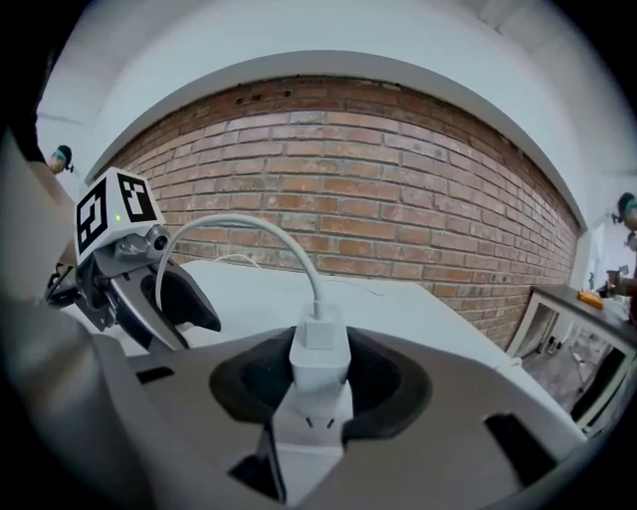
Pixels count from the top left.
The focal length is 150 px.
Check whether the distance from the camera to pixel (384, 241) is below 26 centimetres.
no
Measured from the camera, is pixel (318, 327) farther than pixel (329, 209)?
no
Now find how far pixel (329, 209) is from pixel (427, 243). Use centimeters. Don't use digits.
thirty-four centimetres
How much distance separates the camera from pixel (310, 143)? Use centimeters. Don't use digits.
forty-one centimetres
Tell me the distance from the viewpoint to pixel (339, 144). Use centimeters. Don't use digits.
forty centimetres
